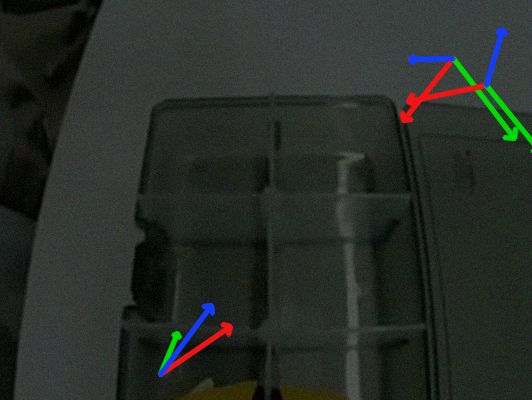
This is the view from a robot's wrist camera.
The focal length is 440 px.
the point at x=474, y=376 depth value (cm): 16.0
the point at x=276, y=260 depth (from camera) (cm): 21.4
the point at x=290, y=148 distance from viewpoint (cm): 23.1
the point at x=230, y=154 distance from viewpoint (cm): 23.8
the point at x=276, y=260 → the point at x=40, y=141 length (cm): 29.3
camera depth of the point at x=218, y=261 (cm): 21.6
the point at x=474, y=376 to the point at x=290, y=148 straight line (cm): 14.5
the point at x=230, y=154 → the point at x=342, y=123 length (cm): 6.5
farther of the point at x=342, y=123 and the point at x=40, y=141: point at x=40, y=141
